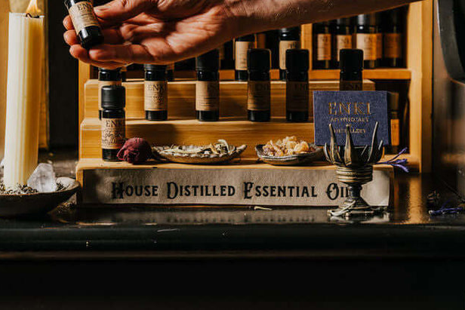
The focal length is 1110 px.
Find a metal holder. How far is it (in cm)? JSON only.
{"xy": [353, 172], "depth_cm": 110.5}
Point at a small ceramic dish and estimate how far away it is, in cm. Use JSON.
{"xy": [289, 158], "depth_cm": 114.3}
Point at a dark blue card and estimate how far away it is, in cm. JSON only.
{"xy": [351, 115], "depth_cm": 113.6}
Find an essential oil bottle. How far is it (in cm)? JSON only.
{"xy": [112, 121], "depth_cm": 117.0}
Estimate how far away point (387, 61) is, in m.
1.397
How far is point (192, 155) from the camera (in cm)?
114.6
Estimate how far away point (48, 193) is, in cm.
109.4
